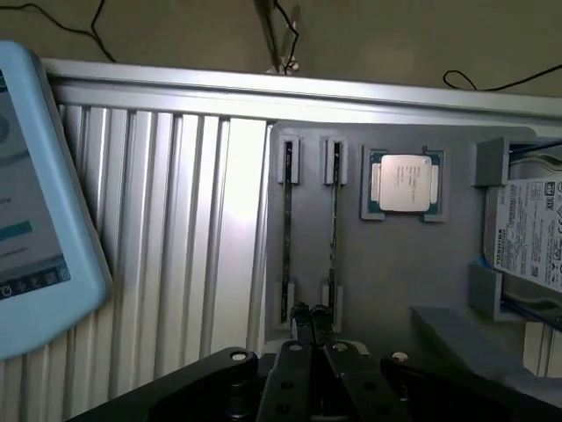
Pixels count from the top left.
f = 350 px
Straight-line distance, the spot at (379,66) to the twin stick near (334,233): 103.1 centimeters.
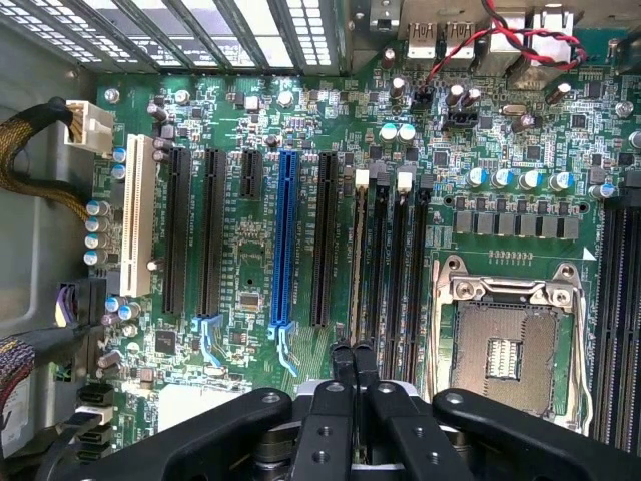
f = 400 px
Straight-line distance, the empty processor socket near (506,346) to the ram near (358,260): 8.8 centimeters.
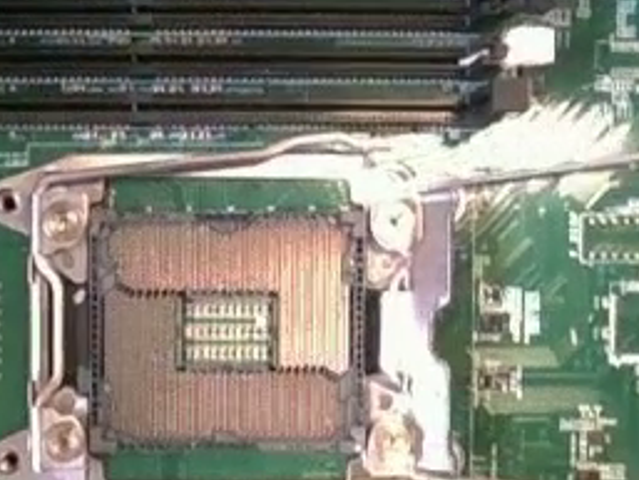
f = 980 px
Straight-line distance, the CPU socket near (215,334) to the spot at (384,63): 6.8 centimeters.
